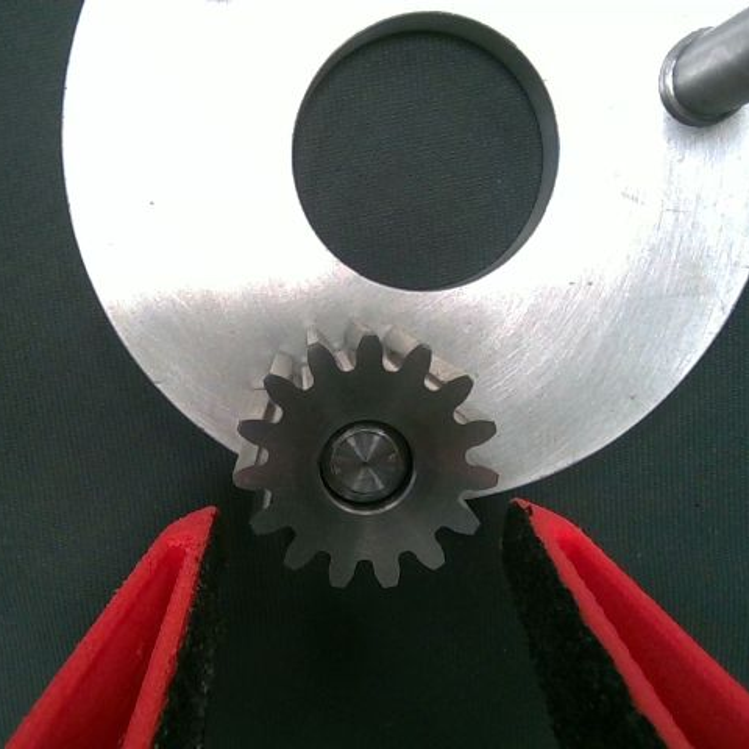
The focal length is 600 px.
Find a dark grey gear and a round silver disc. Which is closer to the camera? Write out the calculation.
Dark grey gear: at (361, 468), depth ≈ 9.3 cm
Round silver disc: at (208, 266), depth ≈ 11.5 cm
Depths: 9.3 < 11.5
Closer to the camera: dark grey gear
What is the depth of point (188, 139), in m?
0.11
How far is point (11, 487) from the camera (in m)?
0.13
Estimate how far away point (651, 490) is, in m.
0.13
